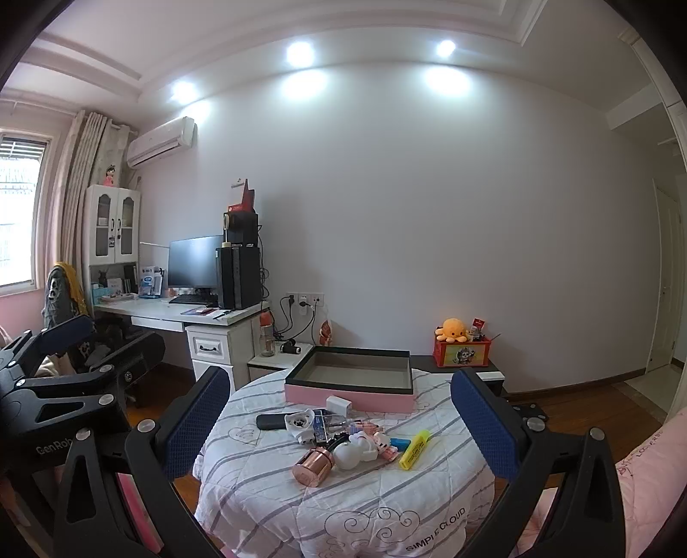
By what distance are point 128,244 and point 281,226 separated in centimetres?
157.3

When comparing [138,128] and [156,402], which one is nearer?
[156,402]

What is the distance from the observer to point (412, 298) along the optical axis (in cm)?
159.6

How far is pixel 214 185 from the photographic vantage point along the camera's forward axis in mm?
1749

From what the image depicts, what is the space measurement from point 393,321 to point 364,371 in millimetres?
964

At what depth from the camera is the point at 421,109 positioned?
142.2 centimetres

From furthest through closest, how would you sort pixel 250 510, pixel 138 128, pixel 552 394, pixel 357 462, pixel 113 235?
pixel 138 128 > pixel 113 235 > pixel 552 394 > pixel 357 462 > pixel 250 510

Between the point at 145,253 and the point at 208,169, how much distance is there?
1.000m

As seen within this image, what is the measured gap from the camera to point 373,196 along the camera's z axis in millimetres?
1561

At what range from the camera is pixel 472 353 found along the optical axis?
1.368 m

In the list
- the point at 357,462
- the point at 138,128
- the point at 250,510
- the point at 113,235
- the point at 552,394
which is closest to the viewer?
the point at 250,510

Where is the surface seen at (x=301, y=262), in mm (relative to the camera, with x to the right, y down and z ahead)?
(-237, -202, 1691)

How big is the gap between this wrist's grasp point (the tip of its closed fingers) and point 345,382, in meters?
0.547

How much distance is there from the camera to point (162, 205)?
1.867 m

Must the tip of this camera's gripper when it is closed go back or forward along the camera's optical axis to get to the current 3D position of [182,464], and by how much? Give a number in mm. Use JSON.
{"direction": "back", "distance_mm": 66}

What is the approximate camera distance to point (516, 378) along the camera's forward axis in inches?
60.07

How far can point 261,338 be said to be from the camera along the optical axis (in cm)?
151.0

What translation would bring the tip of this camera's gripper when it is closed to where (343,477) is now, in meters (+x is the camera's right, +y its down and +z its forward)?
(0.007, 0.232, 0.193)

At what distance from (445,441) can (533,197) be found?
176.0 centimetres

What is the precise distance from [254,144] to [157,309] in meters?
1.365

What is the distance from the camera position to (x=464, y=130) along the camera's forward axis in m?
1.392

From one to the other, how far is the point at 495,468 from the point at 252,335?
154.8 centimetres

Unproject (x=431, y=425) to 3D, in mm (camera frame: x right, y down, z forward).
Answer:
(180, 253, 444)

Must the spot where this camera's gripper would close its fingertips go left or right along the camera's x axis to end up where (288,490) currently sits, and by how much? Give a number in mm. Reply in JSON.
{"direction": "left", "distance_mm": 70}

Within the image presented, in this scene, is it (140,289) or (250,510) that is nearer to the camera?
(250,510)

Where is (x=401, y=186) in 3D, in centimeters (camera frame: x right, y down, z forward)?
(39.6, -67.1, 152.3)

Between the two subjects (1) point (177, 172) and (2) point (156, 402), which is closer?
(2) point (156, 402)
